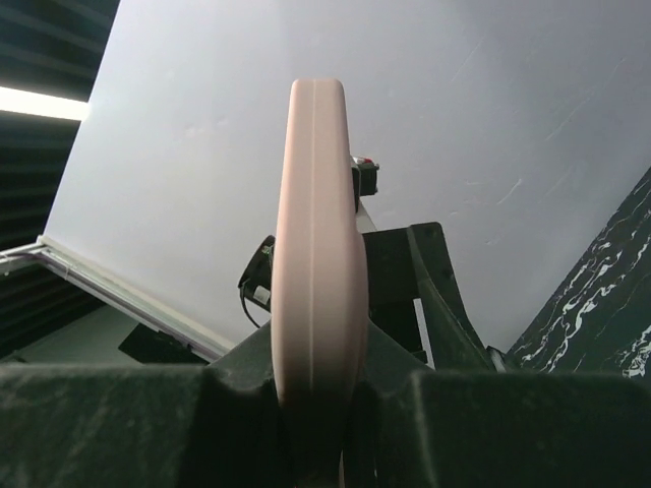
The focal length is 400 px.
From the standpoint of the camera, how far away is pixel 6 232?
2.438 metres

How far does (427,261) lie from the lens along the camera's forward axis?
25.6 cm

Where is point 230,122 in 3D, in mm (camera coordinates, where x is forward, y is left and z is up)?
(748, 180, 236)

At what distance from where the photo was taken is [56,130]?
239.5 centimetres

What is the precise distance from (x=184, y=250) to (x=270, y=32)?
45.0cm

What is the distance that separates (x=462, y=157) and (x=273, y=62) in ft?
1.231

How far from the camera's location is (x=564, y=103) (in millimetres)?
648

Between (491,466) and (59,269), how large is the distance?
1002mm

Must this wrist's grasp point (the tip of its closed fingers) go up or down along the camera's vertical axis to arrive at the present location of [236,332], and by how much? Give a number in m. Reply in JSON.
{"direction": "down", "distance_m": 0.161}

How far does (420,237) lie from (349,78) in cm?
51.7

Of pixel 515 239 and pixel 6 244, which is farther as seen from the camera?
pixel 6 244

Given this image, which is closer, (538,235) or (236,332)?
(538,235)

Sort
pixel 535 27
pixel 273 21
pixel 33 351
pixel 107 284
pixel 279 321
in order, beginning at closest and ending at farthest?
pixel 279 321 < pixel 535 27 < pixel 273 21 < pixel 107 284 < pixel 33 351

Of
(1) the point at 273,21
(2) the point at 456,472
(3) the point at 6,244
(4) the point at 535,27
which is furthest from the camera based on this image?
(3) the point at 6,244

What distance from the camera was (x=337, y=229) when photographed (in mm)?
70

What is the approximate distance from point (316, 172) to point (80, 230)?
3.078 feet

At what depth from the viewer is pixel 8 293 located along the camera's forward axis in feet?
8.840

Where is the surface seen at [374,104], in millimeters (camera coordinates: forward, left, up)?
(698, -86, 252)

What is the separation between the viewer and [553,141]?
2.176 feet

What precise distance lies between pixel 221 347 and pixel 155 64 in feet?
1.873

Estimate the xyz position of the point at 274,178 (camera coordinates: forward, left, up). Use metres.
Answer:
(0.758, 0.098, 0.132)

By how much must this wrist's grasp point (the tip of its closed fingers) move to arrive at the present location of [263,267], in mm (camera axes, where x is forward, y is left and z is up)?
(193, 52, 3)

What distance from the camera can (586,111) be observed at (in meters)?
0.645

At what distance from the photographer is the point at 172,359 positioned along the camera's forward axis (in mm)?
890

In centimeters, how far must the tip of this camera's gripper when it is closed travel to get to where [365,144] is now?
60.8

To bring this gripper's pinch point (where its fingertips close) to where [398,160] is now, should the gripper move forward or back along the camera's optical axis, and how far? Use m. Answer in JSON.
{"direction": "forward", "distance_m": 0.564}

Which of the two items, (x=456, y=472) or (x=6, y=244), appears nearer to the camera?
(x=456, y=472)
